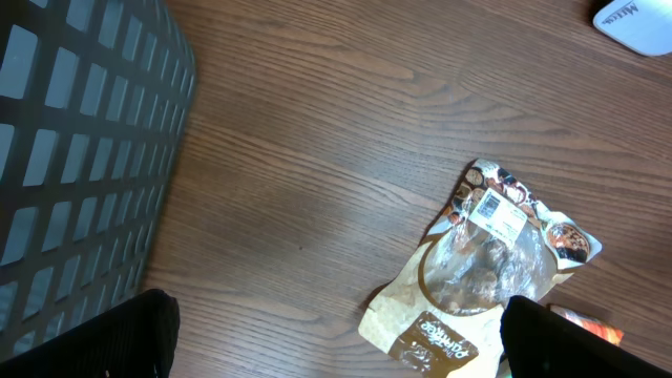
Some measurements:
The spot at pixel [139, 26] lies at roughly 20.9 cm from the camera.
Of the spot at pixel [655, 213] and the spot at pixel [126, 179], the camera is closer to the spot at pixel [126, 179].
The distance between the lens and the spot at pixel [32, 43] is 13.4 cm.
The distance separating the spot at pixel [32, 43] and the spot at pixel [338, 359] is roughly 36.9 cm.
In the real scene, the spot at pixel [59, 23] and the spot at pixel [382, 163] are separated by 28.4 cm, point to point.
